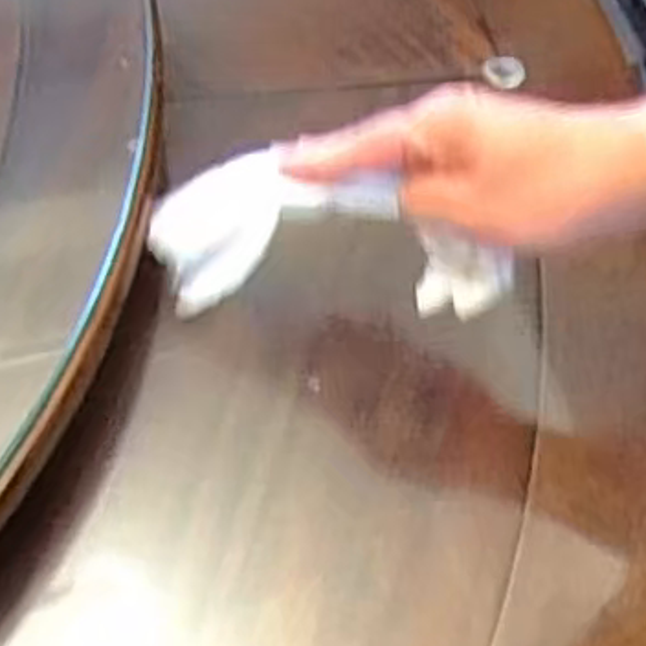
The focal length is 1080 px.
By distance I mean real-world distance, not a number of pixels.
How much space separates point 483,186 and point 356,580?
18.9 centimetres

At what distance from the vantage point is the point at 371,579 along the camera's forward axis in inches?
19.80

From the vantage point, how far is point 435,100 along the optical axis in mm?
451

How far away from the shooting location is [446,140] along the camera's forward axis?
447 mm

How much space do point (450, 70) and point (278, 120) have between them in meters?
0.108

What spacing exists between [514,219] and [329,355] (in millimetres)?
197

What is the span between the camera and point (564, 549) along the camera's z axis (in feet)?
1.734

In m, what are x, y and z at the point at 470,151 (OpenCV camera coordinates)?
(0.058, -0.068, 0.441)

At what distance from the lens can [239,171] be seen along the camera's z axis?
0.509 m

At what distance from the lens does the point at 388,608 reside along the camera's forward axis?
0.497 metres

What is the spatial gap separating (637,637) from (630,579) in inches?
1.04

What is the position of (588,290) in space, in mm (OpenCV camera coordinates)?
(137, -16, 587)

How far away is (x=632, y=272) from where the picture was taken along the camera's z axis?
1.900ft

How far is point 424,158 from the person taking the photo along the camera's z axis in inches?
18.05

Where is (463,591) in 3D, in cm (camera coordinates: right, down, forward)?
(6.4, 12.4, 50.8)

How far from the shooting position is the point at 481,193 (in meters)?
0.444
